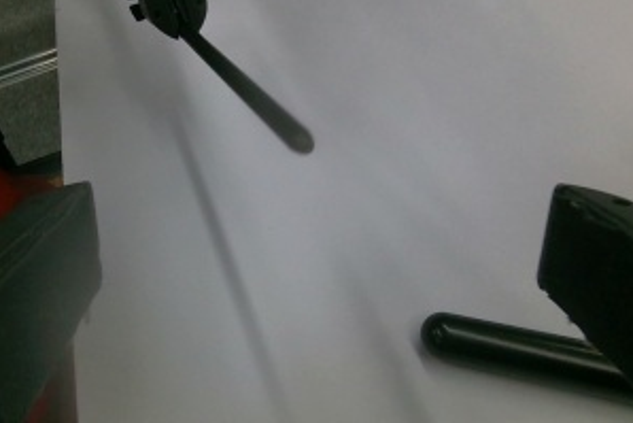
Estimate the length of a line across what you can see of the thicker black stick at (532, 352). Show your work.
Physical size ≈ 1.3 cm
Endpoints: (529, 372), (537, 333)
Size in the image = √((537 − 529)² + (372 − 333)²) = 40 px
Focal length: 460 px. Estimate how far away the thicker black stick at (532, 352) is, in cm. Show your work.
Depth = focal length × physical size ÷ size in the image = 460 × 1.3 ÷ 40 = 14.9 cm
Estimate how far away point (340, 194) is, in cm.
21.1
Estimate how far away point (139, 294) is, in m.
0.198
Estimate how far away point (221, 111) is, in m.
0.247
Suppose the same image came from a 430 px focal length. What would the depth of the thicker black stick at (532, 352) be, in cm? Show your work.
Depth = focal length × physical size ÷ size in the image = 430 × 1.3 ÷ 40 = 14.0 cm
